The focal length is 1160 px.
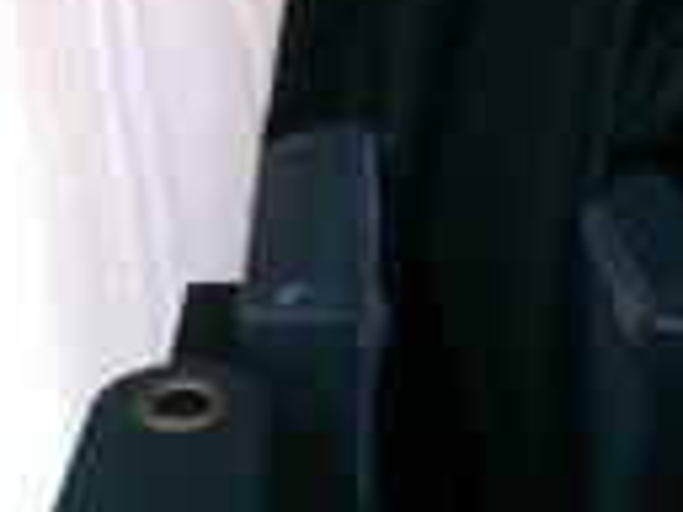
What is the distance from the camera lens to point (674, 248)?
3.18 inches

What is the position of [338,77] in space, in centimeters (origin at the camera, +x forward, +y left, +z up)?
(10.6, 0.0, 1.7)

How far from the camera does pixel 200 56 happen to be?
224mm

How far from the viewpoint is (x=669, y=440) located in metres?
0.075

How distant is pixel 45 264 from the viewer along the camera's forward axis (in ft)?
0.684

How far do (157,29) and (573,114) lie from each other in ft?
0.493

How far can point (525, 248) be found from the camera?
8.9 centimetres

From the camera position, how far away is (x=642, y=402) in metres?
0.075

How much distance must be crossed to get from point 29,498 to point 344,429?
130 millimetres

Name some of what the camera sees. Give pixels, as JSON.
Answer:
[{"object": "black fabric band", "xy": [488, 194]}]

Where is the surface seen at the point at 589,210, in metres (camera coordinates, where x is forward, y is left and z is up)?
(0.088, -0.019, 0.004)

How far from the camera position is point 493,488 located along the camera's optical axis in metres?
0.089

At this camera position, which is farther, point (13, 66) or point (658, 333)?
point (13, 66)

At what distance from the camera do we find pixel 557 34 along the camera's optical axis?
0.092 metres

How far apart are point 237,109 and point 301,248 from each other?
14.0cm
